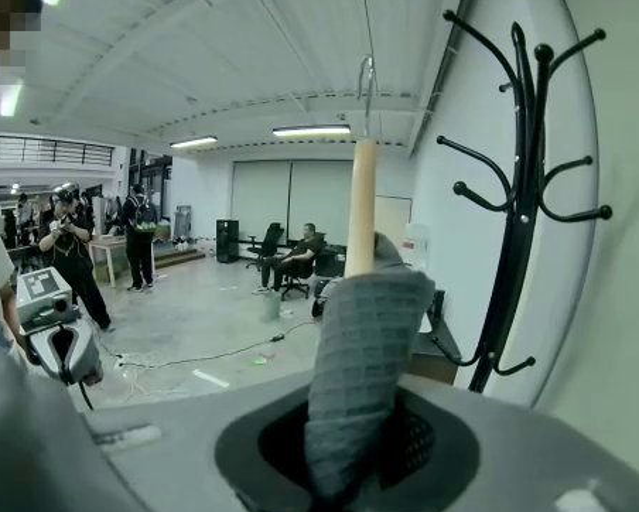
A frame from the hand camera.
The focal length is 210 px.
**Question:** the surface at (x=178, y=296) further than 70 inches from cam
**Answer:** Yes

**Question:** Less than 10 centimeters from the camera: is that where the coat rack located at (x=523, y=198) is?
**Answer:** No

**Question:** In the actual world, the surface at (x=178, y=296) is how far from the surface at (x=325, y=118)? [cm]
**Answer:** Roughly 356.3 centimeters.

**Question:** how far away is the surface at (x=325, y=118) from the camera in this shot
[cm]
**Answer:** Looks like 307.7 centimeters.

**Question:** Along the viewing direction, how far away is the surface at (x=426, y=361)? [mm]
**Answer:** Maybe 801 millimeters.

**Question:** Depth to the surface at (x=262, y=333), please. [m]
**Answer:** 2.255 meters, roughly.

